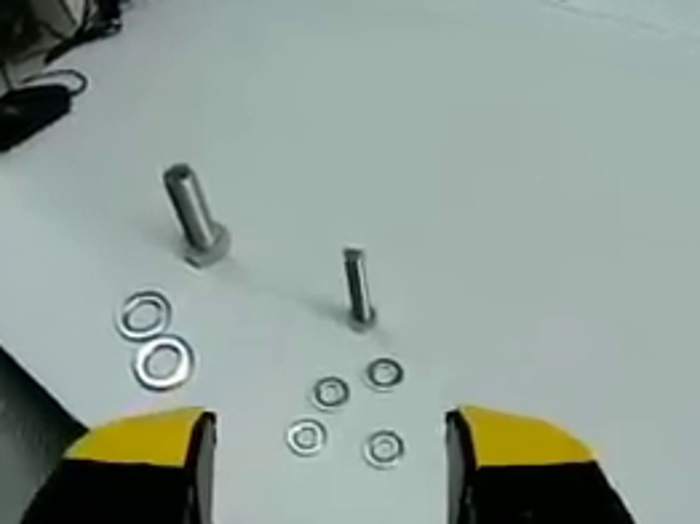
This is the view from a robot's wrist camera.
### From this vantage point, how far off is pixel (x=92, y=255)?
36.6cm

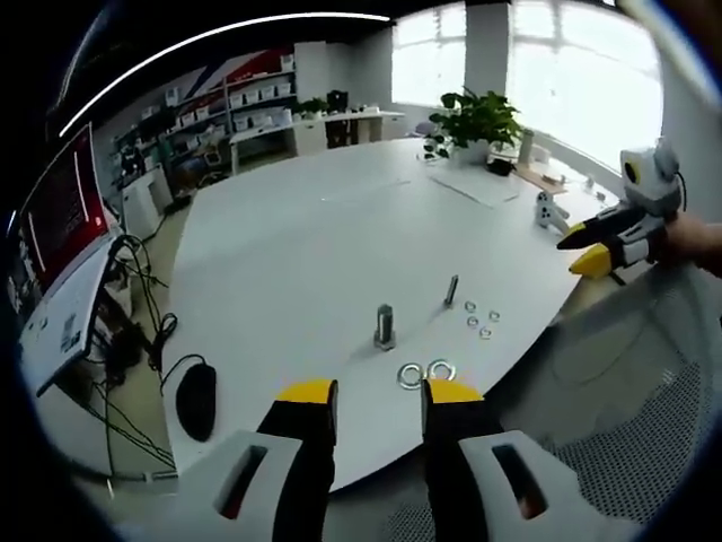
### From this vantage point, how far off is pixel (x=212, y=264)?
44.1cm

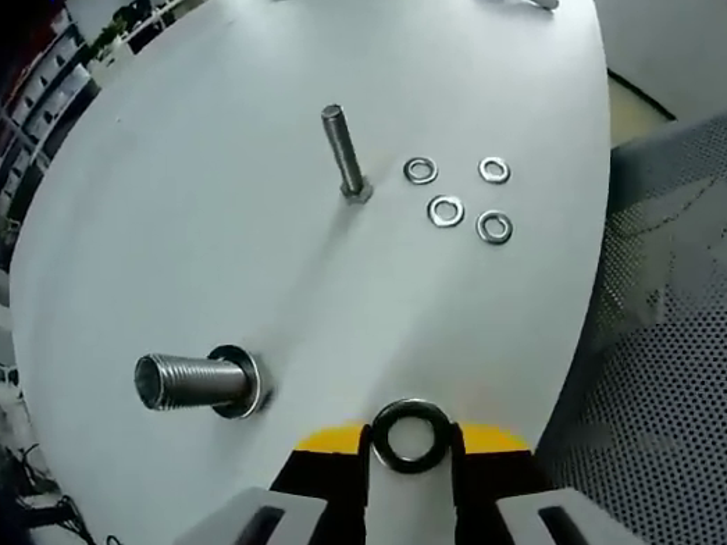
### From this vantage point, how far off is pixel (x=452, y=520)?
9.8cm

